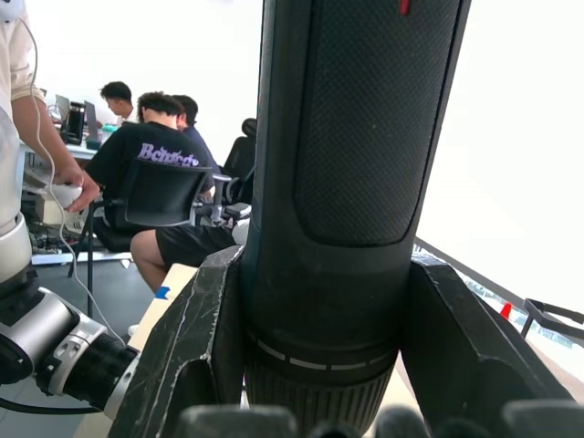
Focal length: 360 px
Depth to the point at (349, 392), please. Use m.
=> 0.080 meters.
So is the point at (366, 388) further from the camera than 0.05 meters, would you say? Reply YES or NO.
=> YES.
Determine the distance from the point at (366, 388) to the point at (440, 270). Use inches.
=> 1.2 inches.
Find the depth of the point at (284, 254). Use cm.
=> 6.8 centimeters.
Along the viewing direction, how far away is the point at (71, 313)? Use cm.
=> 33.5 centimeters.
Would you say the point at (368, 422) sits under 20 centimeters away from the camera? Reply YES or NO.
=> YES.
